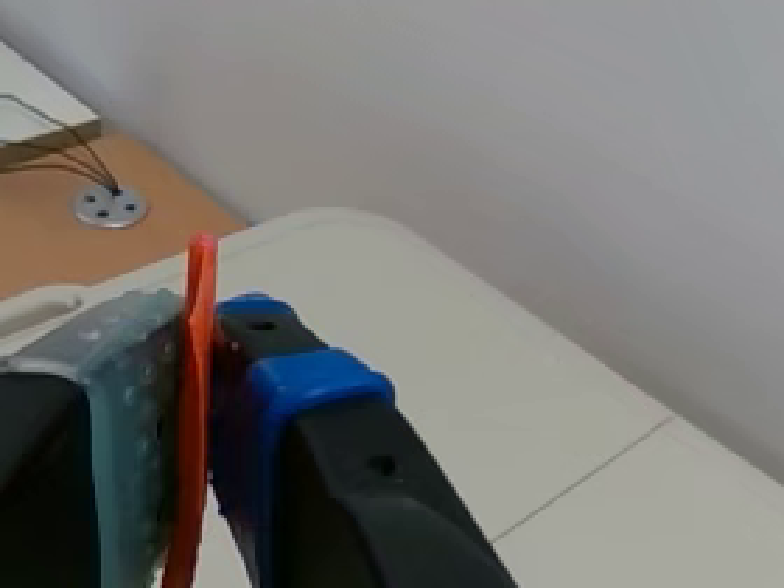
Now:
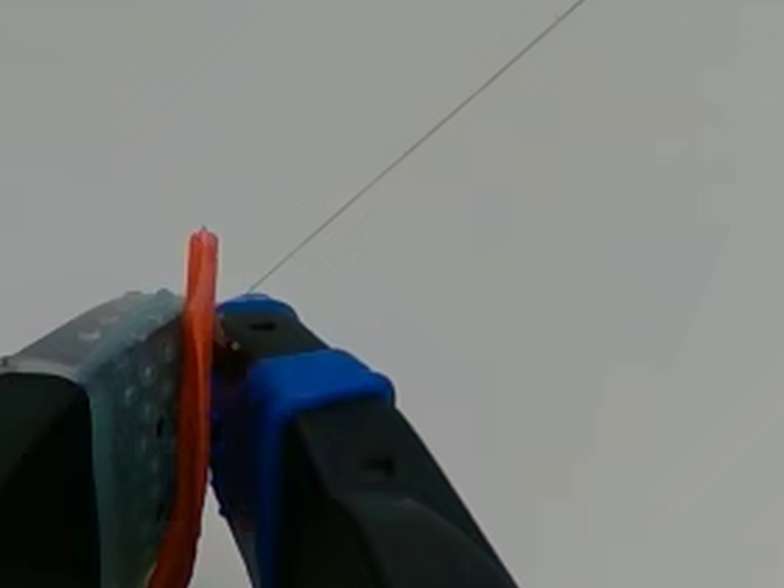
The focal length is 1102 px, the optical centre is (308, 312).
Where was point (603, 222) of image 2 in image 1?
out of view
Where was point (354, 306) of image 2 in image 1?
out of view
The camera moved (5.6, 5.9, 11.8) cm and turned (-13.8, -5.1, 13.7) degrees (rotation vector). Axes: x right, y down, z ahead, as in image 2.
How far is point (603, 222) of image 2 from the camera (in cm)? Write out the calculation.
Match in image 1: out of view, so can't triangulate
Depth by eye ≈ 35.0 cm
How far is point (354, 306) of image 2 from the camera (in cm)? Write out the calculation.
Match in image 1: out of view, so can't triangulate
Depth by eye ≈ 34.1 cm
